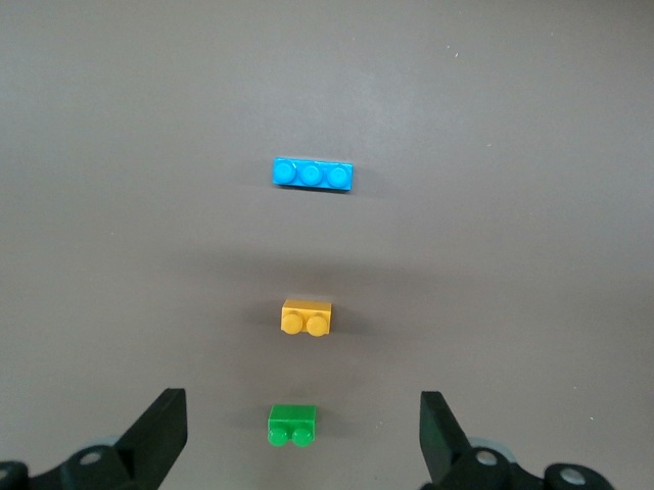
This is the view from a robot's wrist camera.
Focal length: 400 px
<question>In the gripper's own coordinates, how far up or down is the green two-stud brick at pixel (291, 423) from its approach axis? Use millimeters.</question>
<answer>208 millimeters down</answer>
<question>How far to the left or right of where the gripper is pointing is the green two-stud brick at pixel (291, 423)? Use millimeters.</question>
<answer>43 millimeters to the left</answer>
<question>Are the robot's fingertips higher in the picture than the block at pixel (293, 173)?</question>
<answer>no</answer>
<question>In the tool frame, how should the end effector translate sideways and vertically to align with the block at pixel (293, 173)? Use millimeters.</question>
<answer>33 millimeters to the left, then 125 millimeters up</answer>
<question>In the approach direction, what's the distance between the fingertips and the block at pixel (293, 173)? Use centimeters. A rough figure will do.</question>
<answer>31 centimeters</answer>
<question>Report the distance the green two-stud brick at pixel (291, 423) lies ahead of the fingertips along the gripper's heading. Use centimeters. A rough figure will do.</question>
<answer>36 centimeters</answer>
